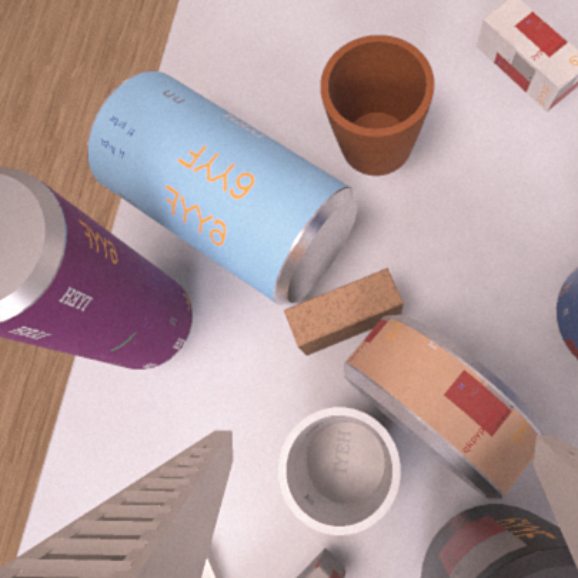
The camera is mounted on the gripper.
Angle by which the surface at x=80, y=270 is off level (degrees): 90
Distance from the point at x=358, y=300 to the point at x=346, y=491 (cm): 9.2
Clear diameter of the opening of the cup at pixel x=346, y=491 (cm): 4.2
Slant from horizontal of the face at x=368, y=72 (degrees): 83
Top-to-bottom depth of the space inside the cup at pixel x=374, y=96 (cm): 5.2
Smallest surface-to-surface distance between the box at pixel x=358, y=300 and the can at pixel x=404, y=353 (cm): 0.5
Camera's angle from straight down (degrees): 17
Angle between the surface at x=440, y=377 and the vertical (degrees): 78
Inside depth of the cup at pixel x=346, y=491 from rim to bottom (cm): 5.1
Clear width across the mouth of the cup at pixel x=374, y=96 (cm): 4.6
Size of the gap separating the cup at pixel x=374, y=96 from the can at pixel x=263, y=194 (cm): 1.9
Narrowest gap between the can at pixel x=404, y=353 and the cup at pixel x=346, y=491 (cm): 0.6
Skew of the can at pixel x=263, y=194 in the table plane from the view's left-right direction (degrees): 36
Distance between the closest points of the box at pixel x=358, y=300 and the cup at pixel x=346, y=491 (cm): 3.3
